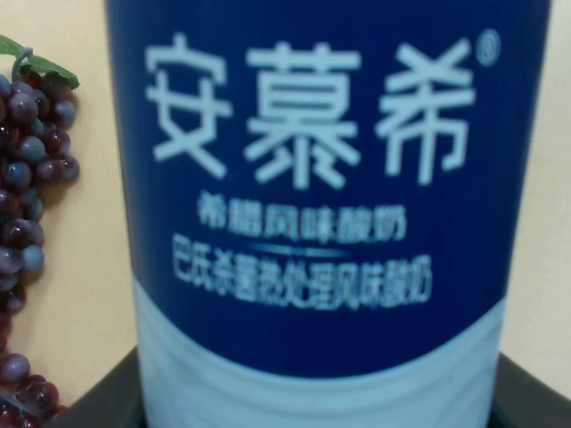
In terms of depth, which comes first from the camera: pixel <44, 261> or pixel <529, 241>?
Pixel <529, 241>
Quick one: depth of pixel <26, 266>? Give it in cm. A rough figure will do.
36 cm
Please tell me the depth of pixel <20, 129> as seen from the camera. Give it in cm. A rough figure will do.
36 cm
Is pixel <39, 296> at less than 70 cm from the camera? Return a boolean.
True
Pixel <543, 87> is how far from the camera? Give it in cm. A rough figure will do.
35 cm
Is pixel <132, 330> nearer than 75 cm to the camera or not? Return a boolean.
True
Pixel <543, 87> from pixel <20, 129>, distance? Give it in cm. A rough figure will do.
34 cm
